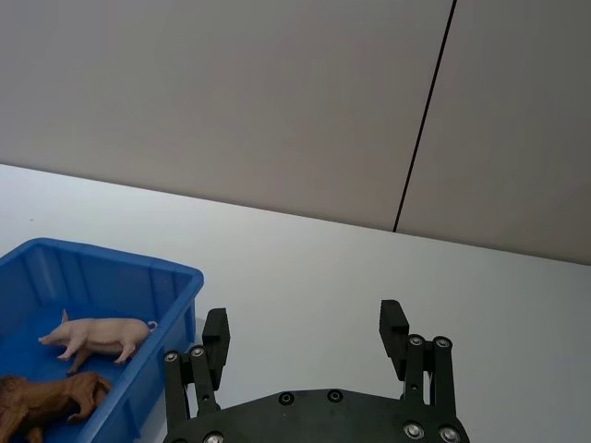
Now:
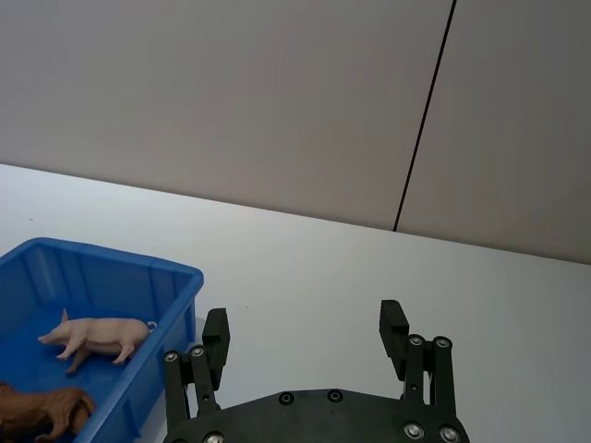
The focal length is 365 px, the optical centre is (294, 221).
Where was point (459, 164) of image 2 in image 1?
[458, 165]
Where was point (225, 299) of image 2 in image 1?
[225, 299]
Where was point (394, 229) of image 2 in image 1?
[394, 229]
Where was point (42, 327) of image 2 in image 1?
[43, 327]
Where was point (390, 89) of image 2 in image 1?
[389, 89]
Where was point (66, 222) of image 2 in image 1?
[65, 223]
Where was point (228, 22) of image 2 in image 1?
[228, 23]
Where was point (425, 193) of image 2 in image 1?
[424, 193]
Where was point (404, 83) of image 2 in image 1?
[404, 84]
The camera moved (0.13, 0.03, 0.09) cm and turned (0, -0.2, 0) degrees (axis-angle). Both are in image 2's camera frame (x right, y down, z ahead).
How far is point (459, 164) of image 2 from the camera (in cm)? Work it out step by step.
Match in image 1: (458, 165)
Lens distortion: small
Without the rotation = (458, 165) rotated by (0, 0.2, 0) degrees = (460, 165)
Parallax in x = 460 - 459 = 1 px, too small to triangulate
Depth ≈ 48.5 cm
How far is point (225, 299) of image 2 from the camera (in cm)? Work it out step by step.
Match in image 1: (225, 299)
Lens distortion: small
Without the rotation = (225, 299) rotated by (0, 0.2, 0) degrees = (226, 299)
Parallax in x = 226 - 225 = 1 px, too small to triangulate
Depth ≈ 40.4 cm
